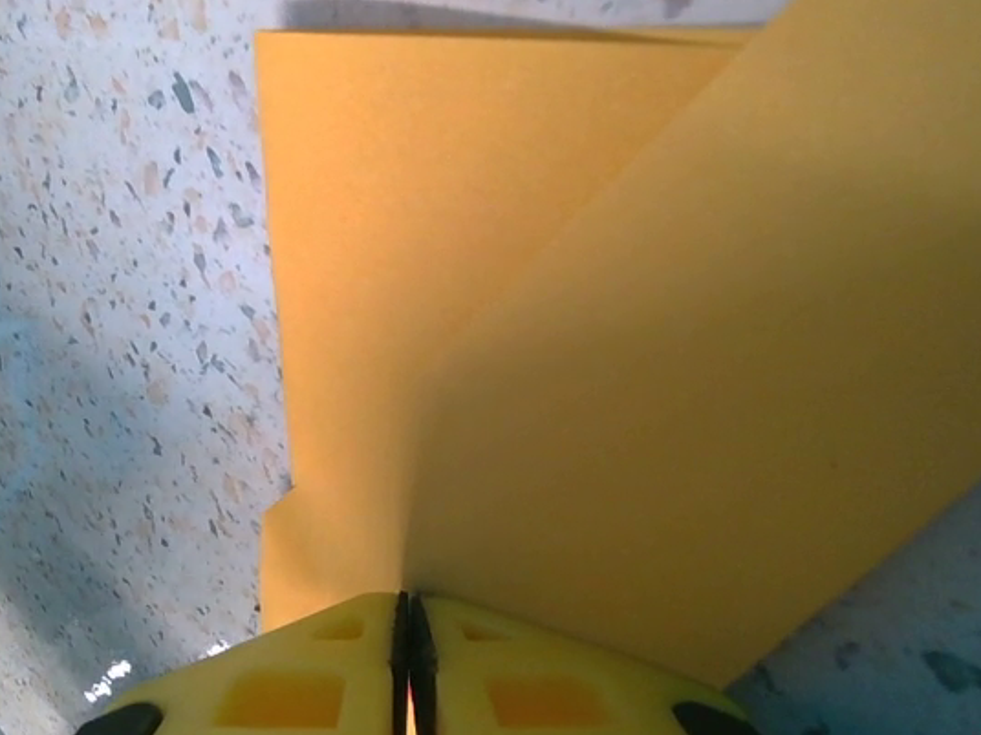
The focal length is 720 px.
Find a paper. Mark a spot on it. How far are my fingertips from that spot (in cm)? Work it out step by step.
Where the fingertips would meet: at (414, 628), depth ≈ 9.3 cm
Paper: at (584, 337), depth ≈ 6.3 cm
Ahead = object depth − fingertip depth = 6.3 − 9.3 = -3.0 cm
Right of the fingertips ≈ 1.4 cm
Down from the fingertips ≈ -3.7 cm
Straight-line distance = √(ahead² + right² + down²) = √((-3.0)² + 1.4² + (-3.7)²) = 5.0 cm
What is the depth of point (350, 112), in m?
0.07
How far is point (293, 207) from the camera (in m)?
0.08
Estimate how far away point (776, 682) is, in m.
0.06
